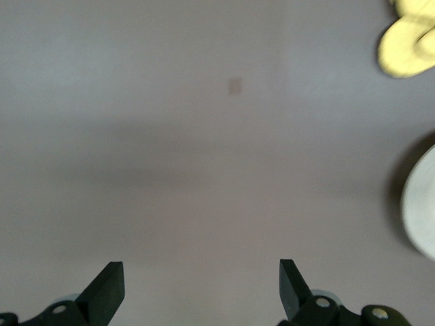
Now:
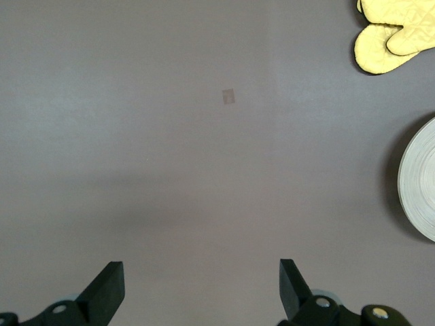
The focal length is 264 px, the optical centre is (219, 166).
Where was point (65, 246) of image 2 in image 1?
[58, 224]
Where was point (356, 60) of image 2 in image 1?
[381, 57]
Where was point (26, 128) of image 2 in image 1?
[17, 101]
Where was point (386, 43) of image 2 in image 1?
[416, 42]
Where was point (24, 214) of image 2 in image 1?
[17, 190]
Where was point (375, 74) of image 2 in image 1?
[400, 74]
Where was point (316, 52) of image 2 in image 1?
[337, 44]
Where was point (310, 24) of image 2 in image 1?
[335, 10]
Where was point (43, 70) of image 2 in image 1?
[34, 39]
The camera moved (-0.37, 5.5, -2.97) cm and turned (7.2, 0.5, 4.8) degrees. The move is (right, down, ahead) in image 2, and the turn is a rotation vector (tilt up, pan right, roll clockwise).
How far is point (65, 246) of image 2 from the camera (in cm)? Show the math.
Match in image 1: (58, 224)
Lens distortion: small
Without the rotation = (58, 224) rotated by (-7.2, -0.5, -4.8) degrees = (55, 275)
Shift in y = 275 − 246 = 29 px
Pixels from centre = 275 − 166 = 109 px
Depth = (focal length × move down − pixels from centre × move ahead) ÷ shift = (264 × 5.5 − 109 × (-2.97)) ÷ 29 = (1452 − (-323.73)) ÷ 29 = 1775.73 ÷ 29 = 61.2 cm
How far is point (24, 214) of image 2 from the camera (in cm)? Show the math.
Match in image 1: (17, 190)
Lens distortion: small
Without the rotation = (17, 190) rotated by (-7.2, -0.5, -4.8) degrees = (13, 242)
Shift in y = 242 − 214 = 28 px
Pixels from centre = 242 − 166 = 76 px
Depth = (focal length × move down − pixels from centre × move ahead) ÷ shift = (264 × 5.5 − 76 × (-2.97)) ÷ 28 = (1452 − (-225.72)) ÷ 28 = 1677.72 ÷ 28 = 59.9 cm
